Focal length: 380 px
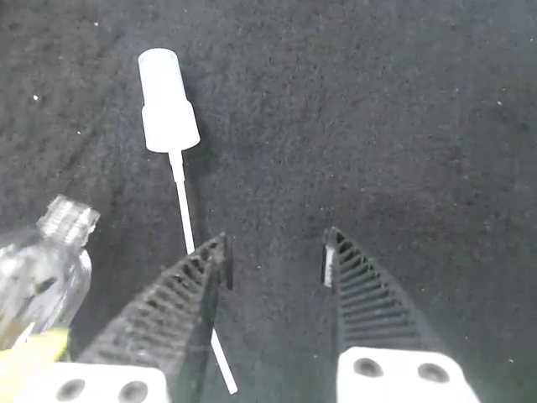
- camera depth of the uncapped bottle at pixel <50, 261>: 14.9 centimetres.
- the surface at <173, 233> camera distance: 17.4 centimetres.
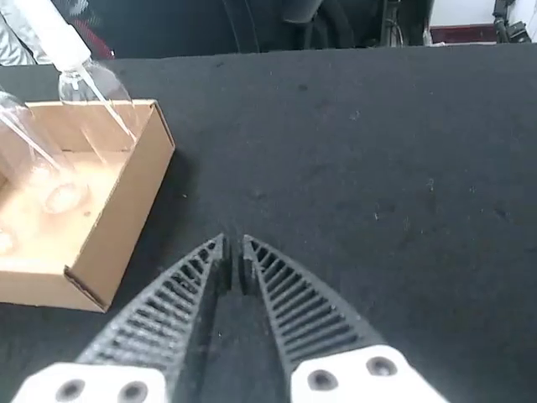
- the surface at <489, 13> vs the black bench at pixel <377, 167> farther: The surface at <489, 13>.
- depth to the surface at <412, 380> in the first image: 7.4 centimetres.
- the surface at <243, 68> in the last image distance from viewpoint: 39.4 centimetres.
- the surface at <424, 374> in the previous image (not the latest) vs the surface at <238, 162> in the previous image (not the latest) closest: The surface at <424, 374> in the previous image (not the latest).
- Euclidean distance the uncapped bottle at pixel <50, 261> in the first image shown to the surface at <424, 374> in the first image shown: 13.6 centimetres.
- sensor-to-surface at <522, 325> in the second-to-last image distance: 17.1 centimetres.
